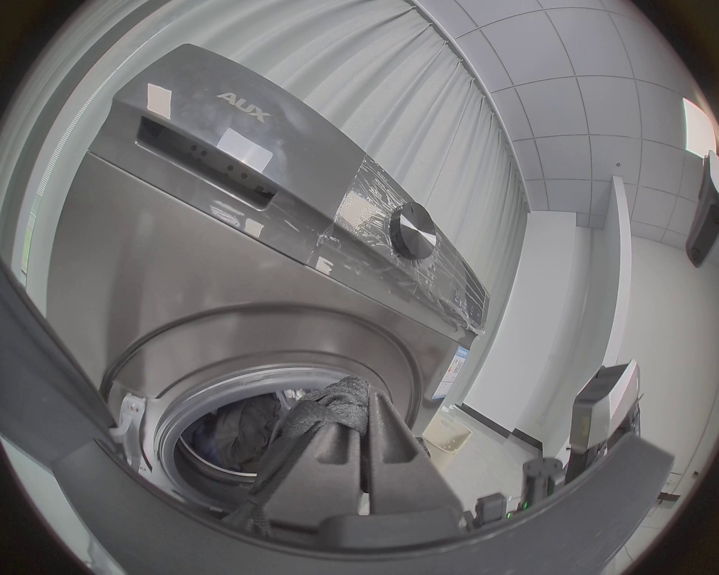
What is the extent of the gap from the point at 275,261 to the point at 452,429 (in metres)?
1.15

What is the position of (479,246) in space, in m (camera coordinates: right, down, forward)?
(0.937, -0.311, 1.347)

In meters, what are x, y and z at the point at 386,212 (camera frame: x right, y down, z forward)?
(0.026, -0.072, 0.182)

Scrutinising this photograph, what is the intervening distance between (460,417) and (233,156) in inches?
98.63

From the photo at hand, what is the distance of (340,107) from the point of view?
61.0cm

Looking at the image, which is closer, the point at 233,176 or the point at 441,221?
the point at 233,176

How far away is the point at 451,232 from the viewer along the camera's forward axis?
3.665 feet

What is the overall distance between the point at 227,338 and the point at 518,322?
255.5 centimetres

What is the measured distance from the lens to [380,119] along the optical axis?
72.1 centimetres

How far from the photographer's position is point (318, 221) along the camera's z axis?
0.15 meters

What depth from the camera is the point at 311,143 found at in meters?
0.13

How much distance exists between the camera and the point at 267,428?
0.33m

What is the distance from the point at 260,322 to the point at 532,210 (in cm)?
328.4

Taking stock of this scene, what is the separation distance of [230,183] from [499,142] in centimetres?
231.1

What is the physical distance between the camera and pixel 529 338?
5.451 ft

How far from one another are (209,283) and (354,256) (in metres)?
0.12

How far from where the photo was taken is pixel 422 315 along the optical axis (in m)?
0.25

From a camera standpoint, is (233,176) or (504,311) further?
(504,311)

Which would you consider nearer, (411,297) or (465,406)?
(411,297)

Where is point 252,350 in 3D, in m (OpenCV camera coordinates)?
(-0.095, 0.058, 0.155)

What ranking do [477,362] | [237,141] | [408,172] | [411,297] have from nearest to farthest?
[237,141] → [411,297] → [408,172] → [477,362]

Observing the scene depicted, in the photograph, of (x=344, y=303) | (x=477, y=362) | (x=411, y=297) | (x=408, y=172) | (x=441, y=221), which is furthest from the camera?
(x=477, y=362)

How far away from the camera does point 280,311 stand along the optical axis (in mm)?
159
